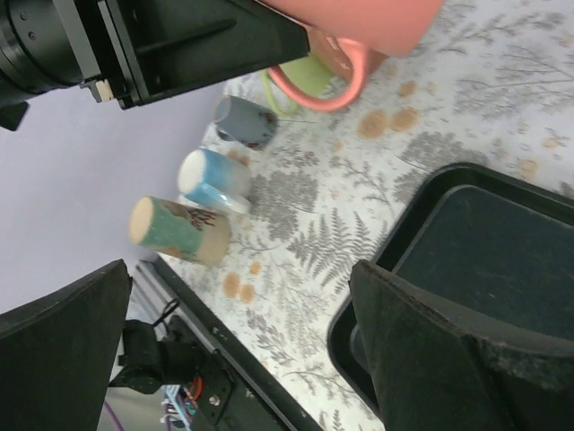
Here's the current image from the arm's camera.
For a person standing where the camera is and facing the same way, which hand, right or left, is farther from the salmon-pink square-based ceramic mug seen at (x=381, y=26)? Left
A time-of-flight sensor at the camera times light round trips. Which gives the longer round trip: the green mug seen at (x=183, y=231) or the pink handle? The green mug
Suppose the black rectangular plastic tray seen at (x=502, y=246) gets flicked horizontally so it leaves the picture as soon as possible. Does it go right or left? Right
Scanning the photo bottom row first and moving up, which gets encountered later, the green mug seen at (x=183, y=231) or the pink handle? The pink handle
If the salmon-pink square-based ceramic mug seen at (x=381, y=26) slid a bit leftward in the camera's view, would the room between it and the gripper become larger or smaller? Smaller
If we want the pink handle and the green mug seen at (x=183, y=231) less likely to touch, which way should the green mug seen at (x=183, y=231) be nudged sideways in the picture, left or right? Left
